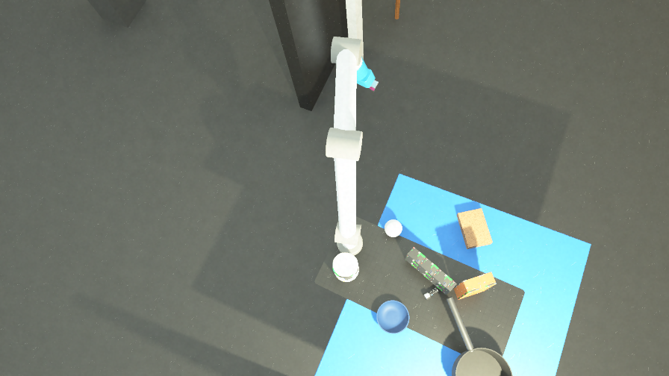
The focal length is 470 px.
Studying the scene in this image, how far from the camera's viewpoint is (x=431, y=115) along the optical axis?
9.203 feet

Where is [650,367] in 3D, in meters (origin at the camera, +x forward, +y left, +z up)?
(2.260, -1.525, -0.866)

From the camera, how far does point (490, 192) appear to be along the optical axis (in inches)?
102.97

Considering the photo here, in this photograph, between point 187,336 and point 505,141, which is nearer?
point 187,336

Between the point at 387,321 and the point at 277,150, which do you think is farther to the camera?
the point at 277,150

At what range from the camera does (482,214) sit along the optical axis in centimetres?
164.5

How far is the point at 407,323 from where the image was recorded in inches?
60.77

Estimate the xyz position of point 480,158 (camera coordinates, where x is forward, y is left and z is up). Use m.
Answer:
(2.688, -0.837, 0.169)

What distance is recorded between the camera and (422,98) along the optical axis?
9.341ft

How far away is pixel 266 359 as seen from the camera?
2.408m

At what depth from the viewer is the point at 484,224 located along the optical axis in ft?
5.356

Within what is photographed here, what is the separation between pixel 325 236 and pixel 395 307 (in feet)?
3.483

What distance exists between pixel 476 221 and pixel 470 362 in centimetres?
46.7

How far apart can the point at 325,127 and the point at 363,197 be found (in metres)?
0.504

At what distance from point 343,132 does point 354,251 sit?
647 millimetres

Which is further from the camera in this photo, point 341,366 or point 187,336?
point 187,336

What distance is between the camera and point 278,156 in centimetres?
279.2
